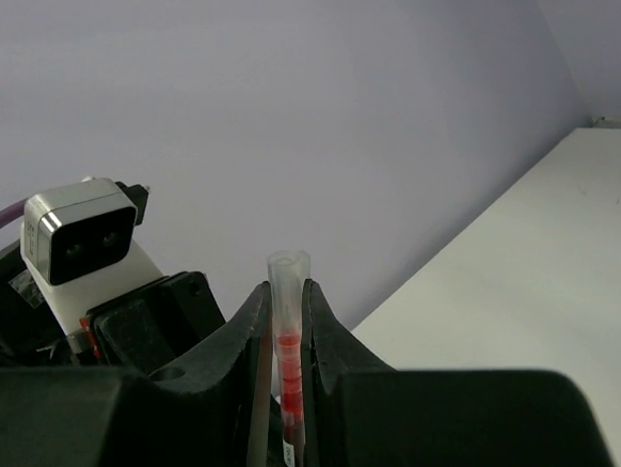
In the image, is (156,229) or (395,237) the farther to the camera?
(395,237)

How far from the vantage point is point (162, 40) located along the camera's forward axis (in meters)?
0.54

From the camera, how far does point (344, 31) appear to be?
1.928 ft

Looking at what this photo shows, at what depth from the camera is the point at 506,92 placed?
0.66 meters

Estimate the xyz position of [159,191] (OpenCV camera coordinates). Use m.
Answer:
(-0.211, -0.058, 0.587)

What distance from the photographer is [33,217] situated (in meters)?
0.18

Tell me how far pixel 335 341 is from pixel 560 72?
2.486 ft

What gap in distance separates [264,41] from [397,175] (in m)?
0.28

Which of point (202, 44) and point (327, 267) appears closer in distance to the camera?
point (202, 44)

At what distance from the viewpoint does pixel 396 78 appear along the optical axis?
0.62 m

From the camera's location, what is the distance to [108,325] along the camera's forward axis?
0.19 m

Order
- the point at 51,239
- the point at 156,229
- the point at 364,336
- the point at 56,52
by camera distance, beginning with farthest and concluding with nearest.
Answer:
the point at 364,336 → the point at 156,229 → the point at 56,52 → the point at 51,239

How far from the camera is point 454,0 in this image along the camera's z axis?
60.9 cm

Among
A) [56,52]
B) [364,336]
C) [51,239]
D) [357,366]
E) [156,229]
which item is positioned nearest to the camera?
[357,366]

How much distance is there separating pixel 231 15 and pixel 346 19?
15.8 centimetres

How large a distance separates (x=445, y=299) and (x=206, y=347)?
553mm

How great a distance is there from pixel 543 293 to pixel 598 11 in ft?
1.33

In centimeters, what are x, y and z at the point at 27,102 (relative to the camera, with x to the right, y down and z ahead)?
(-35.3, -16.4, 51.7)

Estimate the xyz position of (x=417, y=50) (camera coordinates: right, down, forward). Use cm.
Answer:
(15.6, -26.6, 61.7)

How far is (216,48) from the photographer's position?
0.56 metres

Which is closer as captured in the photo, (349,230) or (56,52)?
(56,52)

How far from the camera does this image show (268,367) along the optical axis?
119 mm

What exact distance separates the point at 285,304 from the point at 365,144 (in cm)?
52.5
